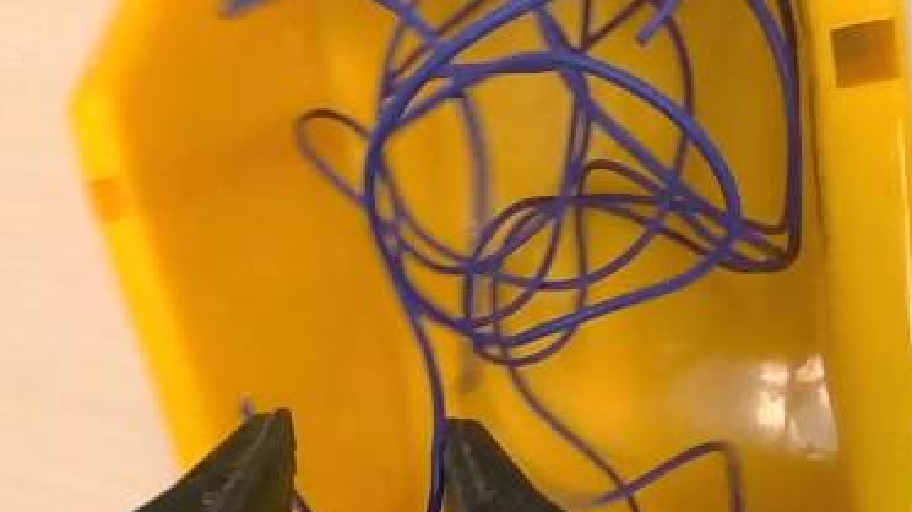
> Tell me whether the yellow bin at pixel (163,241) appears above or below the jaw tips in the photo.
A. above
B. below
A.
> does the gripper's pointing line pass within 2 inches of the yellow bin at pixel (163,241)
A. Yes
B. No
A.
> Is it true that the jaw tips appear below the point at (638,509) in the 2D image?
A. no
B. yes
A.
